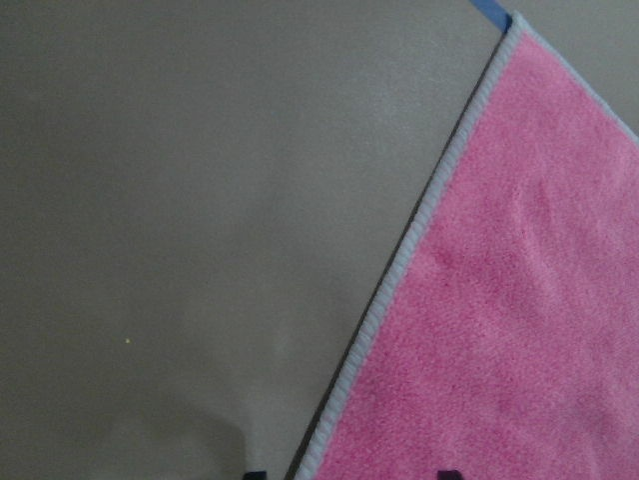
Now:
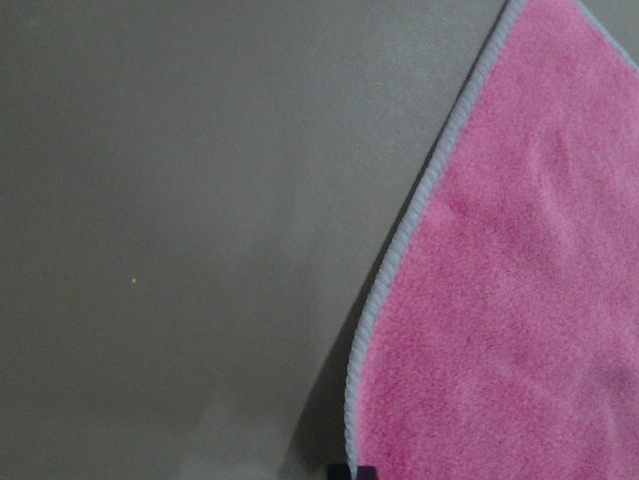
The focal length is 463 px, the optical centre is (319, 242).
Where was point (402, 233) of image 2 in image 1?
[387, 286]
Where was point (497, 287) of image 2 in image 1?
[482, 336]
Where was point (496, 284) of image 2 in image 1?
[481, 333]
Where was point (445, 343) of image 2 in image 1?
[430, 392]
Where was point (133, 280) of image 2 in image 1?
[127, 338]
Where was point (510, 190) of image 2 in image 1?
[494, 241]
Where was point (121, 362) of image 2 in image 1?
[114, 418]
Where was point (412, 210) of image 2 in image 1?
[397, 263]
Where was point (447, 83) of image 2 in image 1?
[433, 140]
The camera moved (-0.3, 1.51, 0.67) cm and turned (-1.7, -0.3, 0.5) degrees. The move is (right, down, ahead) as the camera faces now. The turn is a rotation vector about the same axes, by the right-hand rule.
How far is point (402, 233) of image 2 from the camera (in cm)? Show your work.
In image 1: (387, 286)
Lens distortion: small
Corrected for the turn = (387, 286) rotated by (1.7, 0.3, -0.5) degrees = (390, 272)
Parallax in y = 272 - 233 = 39 px
Pixels from centre = 272 - 242 = 30 px
Depth = (focal length · move down - pixels from centre · move ahead) / parallax = (463 · 1.51 - 30 · 0.67) / 39 = (699.13 - 20.1) / 39 = 679.03 / 39 = 17.4 cm
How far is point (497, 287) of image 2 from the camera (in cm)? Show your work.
In image 1: (482, 336)
Lens distortion: small
Corrected for the turn = (482, 336) rotated by (1.7, 0.3, -0.5) degrees = (485, 321)
Parallax in y = 321 - 287 = 34 px
Pixels from centre = 321 - 242 = 79 px
Depth = (focal length · move down - pixels from centre · move ahead) / parallax = (463 · 1.51 - 79 · 0.67) / 34 = (699.13 - 52.93) / 34 = 646.2 / 34 = 19.0 cm
